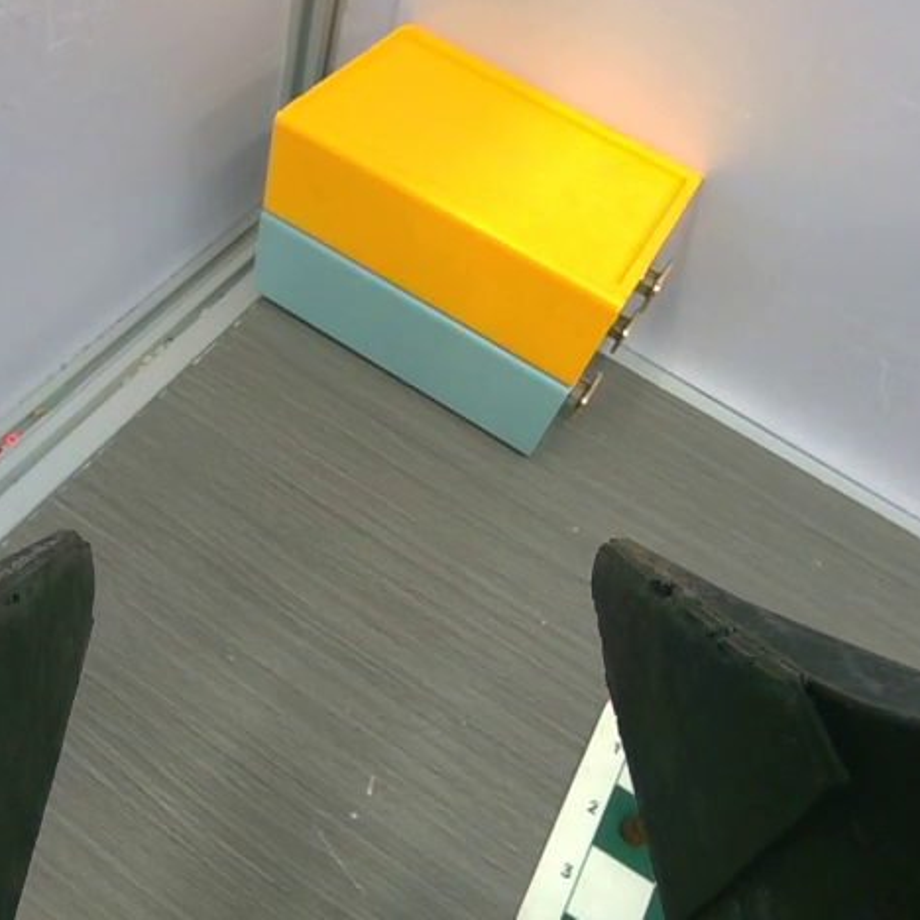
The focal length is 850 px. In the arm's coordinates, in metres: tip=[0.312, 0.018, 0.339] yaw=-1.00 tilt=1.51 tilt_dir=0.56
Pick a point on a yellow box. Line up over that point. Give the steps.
Yellow box: pixel (468, 173)
Where the gripper would land: (213, 880)
Offset right in the picture ≈ 0.105 m
Offset up in the picture ≈ 0.358 m
Picture right, in the arm's axes = (cos(yaw), sin(yaw)) = (cos(-1.00), sin(-1.00)) = (0.540, -0.841)
Picture up, in the arm's axes = (-sin(yaw), cos(yaw)) = (0.841, 0.540)
Move = offset right * picture right + offset up * picture up = 0.105 * (0.540, -0.841) + 0.358 * (0.841, 0.540) = (0.358, 0.105) m
New position = tip + move = (0.312, 0.018) + (0.358, 0.105) = (0.670, 0.123) m
Distance to move = sqrt(0.358^2 + 0.105^2) = 0.373 m
Lined up to begin with (within 0.02 m)? 0.373 >= 0.02, so no
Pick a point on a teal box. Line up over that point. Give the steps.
Teal box: pixel (407, 339)
Where the gripper would land: (213, 880)
Offset right in the picture ≈ 0.092 m
Offset up in the picture ≈ 0.316 m
Picture right, in the arm's axes = (cos(yaw), sin(yaw)) = (cos(-1.00), sin(-1.00)) = (0.540, -0.841)
Picture up, in the arm's axes = (-sin(yaw), cos(yaw)) = (0.841, 0.540)
Move = offset right * picture right + offset up * picture up = 0.092 * (0.540, -0.841) + 0.316 * (0.841, 0.540) = (0.315, 0.093) m
New position = tip + move = (0.312, 0.018) + (0.315, 0.093) = (0.627, 0.111) m
Distance to move = sqrt(0.315^2 + 0.093^2) = 0.328 m
Lined up to begin with (within 0.02 m)? 0.328 >= 0.02, so no
